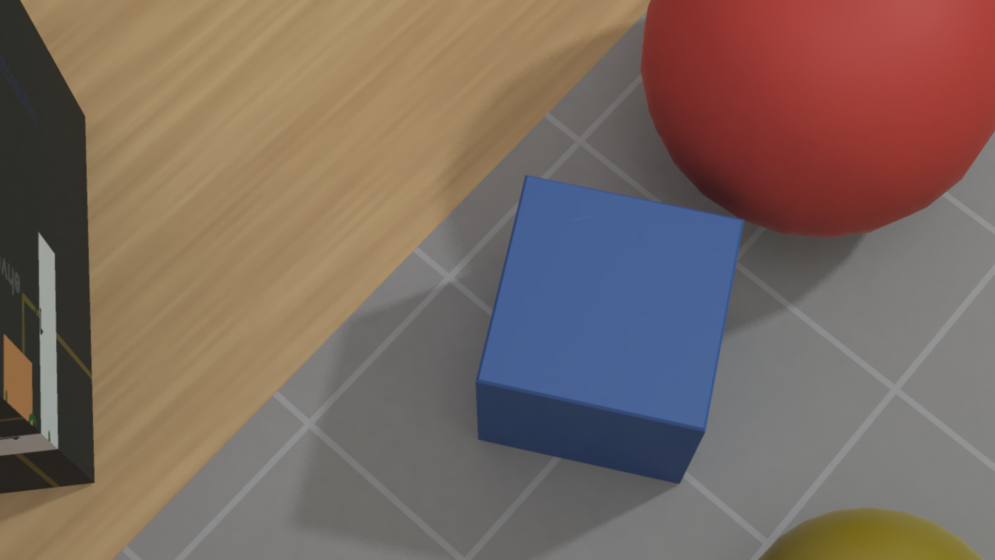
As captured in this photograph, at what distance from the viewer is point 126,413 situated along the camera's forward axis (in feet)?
1.146

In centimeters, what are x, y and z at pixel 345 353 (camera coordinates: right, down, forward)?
(-3.5, 1.7, 35.3)

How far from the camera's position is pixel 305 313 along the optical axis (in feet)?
1.174

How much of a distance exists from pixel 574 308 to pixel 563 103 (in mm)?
84

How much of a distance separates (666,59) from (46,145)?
0.135 m

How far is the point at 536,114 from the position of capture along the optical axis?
1.234 feet

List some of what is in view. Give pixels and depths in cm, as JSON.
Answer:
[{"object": "block", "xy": [607, 329], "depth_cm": 30.7}]

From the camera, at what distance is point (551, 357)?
0.305 meters

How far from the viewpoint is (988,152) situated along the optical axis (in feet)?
1.219

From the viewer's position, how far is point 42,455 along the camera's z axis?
0.317 m

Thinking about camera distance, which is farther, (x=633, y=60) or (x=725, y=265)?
(x=633, y=60)

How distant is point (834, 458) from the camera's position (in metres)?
0.345

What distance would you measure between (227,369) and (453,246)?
0.197 ft

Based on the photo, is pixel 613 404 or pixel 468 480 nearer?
pixel 613 404

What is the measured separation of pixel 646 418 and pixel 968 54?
98 millimetres

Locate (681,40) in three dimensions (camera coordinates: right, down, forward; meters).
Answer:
(0.038, -0.050, 0.318)

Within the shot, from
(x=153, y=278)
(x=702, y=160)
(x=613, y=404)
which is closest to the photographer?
(x=613, y=404)

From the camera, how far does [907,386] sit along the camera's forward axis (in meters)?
0.351
